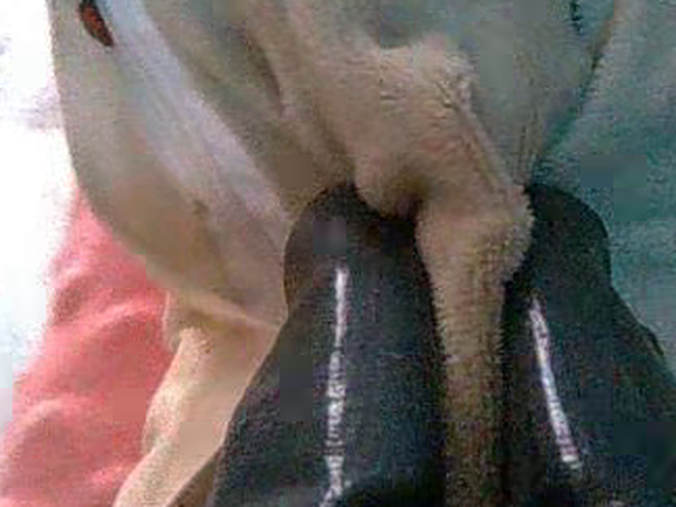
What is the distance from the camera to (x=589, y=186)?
0.092 m

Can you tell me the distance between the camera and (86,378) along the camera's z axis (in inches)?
7.04

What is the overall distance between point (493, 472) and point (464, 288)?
0.048 ft

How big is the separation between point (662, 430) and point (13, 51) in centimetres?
70.9

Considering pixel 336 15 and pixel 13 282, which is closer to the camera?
pixel 336 15

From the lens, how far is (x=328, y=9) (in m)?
0.082

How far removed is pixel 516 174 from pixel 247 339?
0.189 feet

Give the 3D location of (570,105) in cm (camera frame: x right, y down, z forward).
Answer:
(2.5, -1.6, 8.9)

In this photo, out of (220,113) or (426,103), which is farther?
(220,113)

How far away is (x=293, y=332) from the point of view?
7.0 centimetres

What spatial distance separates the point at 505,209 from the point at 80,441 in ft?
0.404

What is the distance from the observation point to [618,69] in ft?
0.290

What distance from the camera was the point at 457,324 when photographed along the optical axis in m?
0.070

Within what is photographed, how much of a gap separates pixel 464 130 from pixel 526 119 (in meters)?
0.012

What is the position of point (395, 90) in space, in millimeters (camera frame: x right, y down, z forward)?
(5, -15, 78)

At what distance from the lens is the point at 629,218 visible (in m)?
0.093

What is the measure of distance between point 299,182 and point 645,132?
38mm

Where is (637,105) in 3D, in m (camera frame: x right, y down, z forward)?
(0.032, -0.016, 0.089)

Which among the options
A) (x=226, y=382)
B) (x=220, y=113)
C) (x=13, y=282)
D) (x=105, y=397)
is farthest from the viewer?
(x=13, y=282)

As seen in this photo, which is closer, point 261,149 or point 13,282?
point 261,149

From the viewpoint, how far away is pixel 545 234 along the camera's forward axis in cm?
7.8

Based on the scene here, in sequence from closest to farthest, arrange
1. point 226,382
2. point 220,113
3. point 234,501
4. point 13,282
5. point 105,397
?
point 234,501 → point 220,113 → point 226,382 → point 105,397 → point 13,282

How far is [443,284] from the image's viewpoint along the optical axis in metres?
0.072
